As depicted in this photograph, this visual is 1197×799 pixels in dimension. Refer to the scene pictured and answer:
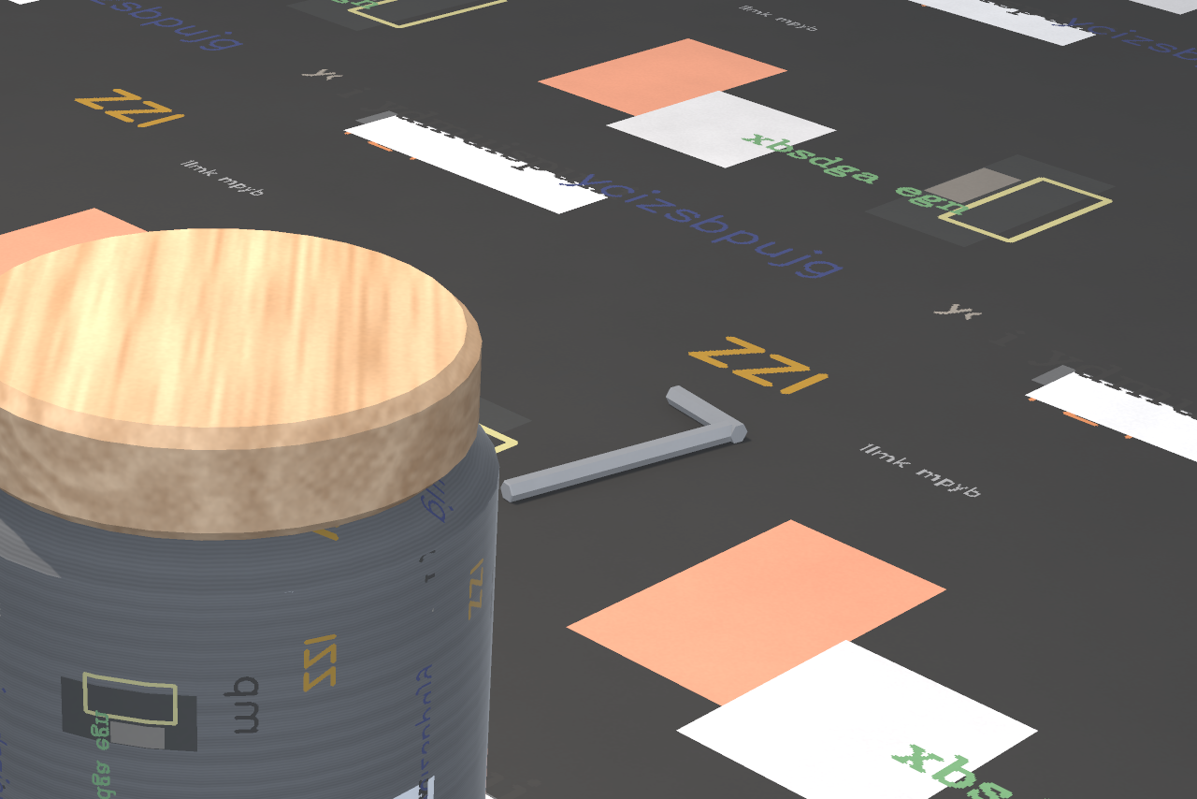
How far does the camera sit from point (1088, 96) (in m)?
0.819

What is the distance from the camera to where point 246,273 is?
378 millimetres

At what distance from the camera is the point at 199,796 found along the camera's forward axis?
0.350 metres

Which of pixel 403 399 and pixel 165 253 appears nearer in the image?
pixel 403 399

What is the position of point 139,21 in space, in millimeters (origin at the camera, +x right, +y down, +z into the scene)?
(-135, -111, 837)

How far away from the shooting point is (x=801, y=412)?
61.2 cm

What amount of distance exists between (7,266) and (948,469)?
8.93 inches

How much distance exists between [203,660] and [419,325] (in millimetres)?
53

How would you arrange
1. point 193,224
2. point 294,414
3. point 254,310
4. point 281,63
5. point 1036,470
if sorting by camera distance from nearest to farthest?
point 294,414 < point 254,310 < point 1036,470 < point 193,224 < point 281,63

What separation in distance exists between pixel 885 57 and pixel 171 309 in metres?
0.505

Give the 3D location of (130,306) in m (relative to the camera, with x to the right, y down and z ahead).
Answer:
(-0.060, -0.012, 0.366)

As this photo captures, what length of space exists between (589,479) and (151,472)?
0.809 ft

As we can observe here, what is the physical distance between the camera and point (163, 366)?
35.0cm

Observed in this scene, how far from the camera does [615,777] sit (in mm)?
476

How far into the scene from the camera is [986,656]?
1.705 ft

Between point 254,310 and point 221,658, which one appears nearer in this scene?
point 221,658

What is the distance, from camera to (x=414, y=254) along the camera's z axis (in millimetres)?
682

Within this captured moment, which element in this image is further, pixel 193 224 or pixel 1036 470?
pixel 193 224

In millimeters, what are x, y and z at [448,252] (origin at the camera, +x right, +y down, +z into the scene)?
(-36, -35, 685)

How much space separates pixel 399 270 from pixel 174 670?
2.67 inches

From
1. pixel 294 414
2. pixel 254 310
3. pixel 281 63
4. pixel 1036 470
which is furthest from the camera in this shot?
pixel 281 63

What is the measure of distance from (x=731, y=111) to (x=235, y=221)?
16.2 centimetres

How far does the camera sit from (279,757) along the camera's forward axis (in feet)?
1.148
